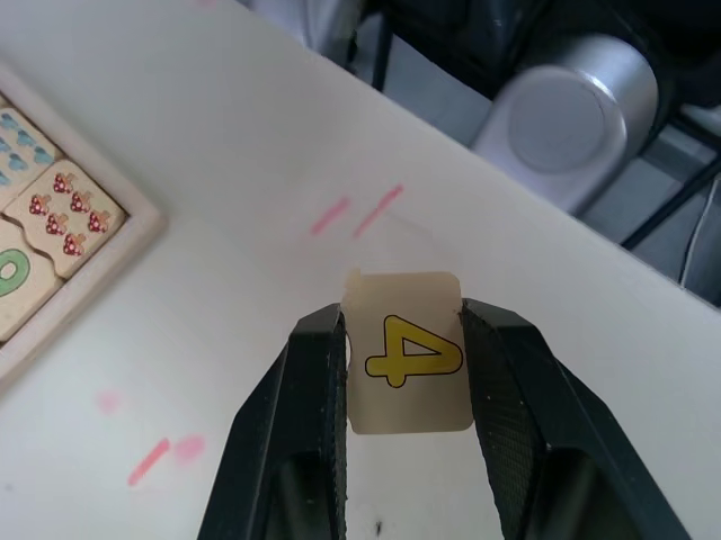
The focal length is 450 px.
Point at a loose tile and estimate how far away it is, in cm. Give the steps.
Position in the image: (406, 354)
Opposite edges: (401, 273), (411, 432)
Apparent span = sqrt((411 - 401)**2 + (432 - 273)**2) = 159 px
Real span ~ 3.4 cm
Depth = focal length * real span / apparent span = 450 * 3.4 / 159 = 9.6 cm
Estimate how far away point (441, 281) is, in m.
0.097
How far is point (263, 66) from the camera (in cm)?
16.3
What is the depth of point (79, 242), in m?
0.143
